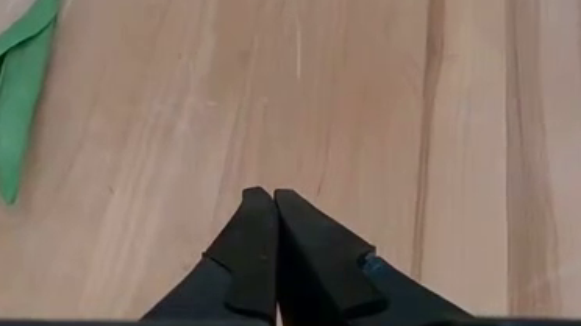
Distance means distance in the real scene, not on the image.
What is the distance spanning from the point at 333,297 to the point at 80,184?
7.06 inches

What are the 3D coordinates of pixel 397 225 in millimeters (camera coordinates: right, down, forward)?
(49, 29, 250)

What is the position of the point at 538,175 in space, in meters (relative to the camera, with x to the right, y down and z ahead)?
(0.126, 0.006, 0.279)

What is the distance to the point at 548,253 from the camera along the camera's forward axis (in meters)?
0.267

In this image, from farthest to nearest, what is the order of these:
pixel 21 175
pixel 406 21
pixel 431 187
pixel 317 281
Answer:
pixel 406 21, pixel 431 187, pixel 21 175, pixel 317 281

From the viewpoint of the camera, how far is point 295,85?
25.9 centimetres

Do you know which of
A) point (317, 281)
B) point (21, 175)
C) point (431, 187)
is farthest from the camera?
point (431, 187)

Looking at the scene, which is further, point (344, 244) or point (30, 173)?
point (30, 173)

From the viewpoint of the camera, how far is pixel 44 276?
20.0 centimetres

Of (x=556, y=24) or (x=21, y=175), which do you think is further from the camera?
(x=556, y=24)

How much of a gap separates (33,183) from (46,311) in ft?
0.179

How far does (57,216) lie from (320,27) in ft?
0.540

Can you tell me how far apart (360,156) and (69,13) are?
162mm

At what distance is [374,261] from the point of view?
7.5cm

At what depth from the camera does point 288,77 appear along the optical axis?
0.258 m

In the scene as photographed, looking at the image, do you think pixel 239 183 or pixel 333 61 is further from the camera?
pixel 333 61

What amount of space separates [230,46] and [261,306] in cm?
21.1

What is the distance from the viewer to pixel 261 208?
0.093 metres

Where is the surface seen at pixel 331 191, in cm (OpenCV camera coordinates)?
(1.9, 1.3, 24.6)

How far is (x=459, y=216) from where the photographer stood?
26.0 cm

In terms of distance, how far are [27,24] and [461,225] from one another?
23.0cm

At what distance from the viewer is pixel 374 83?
0.889 ft

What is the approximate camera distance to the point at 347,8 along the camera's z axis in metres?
0.282
